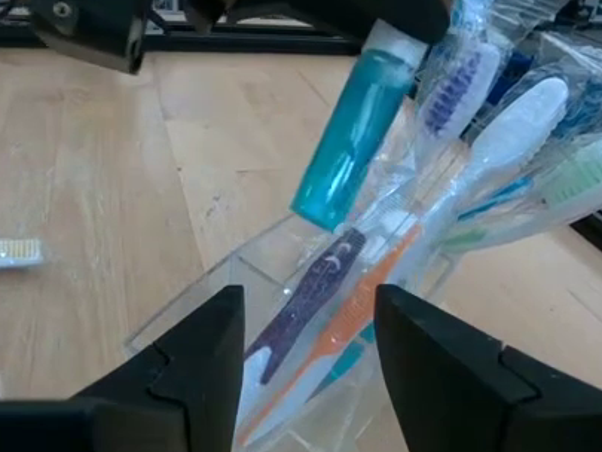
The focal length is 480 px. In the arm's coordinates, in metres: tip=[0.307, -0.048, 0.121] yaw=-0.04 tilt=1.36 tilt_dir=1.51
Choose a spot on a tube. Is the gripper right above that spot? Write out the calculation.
Tube: pixel (357, 128)
Going straight down, the gripper lands: below the image
Offset right in the image: about 0.026 m
Offset up in the image: about 0.095 m
Image right, in the arm's axes = (cos(yaw), sin(yaw)) = (cos(-0.04), sin(-0.04)) = (0.999, -0.040)
Image up, in the arm's axes = (-sin(yaw), cos(yaw)) = (0.040, 0.999)
Move = offset right * image right + offset up * image up = 0.026 * (0.999, -0.040) + 0.095 * (0.040, 0.999) = (0.030, 0.094) m
Target = tip + move = (0.307, -0.048) + (0.030, 0.094) = (0.337, 0.046) m
Length of the move = sqrt(0.030^2 + 0.094^2) = 0.099 m
Lined up (within 0.02 m)? 0.099 >= 0.02, so no
